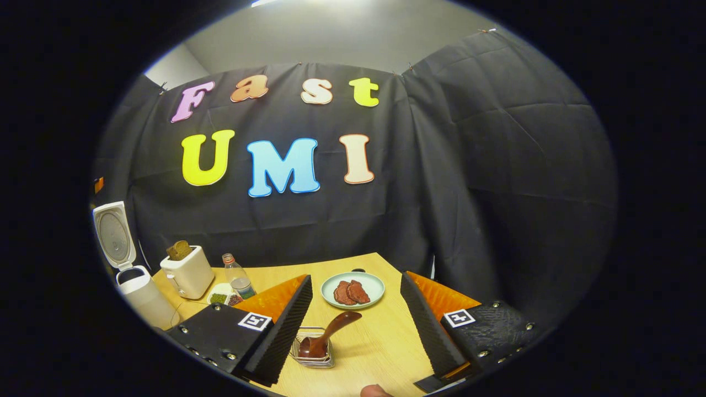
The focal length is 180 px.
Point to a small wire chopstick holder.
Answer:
(314,355)

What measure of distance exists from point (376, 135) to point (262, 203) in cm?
74.3

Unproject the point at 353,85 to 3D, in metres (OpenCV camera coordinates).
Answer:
(-0.003, -0.843, 0.929)

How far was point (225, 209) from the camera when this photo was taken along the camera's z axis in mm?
719

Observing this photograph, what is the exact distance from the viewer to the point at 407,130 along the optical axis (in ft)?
3.106

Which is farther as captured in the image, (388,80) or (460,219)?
(388,80)

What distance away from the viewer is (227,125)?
68.5 centimetres

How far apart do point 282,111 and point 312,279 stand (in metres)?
0.933

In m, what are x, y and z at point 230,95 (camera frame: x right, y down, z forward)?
(-0.716, -0.695, 0.656)

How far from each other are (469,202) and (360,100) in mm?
896

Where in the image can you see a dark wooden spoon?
(330, 331)

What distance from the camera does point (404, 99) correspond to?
0.978 metres

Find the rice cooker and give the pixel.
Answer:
[140,298]

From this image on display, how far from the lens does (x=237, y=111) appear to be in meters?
0.698

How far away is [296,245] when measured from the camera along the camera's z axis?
0.830 metres

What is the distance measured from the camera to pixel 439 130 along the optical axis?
2.696 feet

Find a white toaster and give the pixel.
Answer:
(187,273)

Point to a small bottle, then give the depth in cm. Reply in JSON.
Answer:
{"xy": [237, 278], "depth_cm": 34.0}

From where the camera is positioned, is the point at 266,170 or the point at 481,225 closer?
the point at 481,225

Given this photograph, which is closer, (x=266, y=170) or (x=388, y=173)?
(x=266, y=170)

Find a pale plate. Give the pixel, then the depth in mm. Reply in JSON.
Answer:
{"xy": [372, 286], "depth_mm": 520}

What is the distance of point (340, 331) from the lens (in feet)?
1.082

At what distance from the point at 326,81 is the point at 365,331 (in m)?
1.343
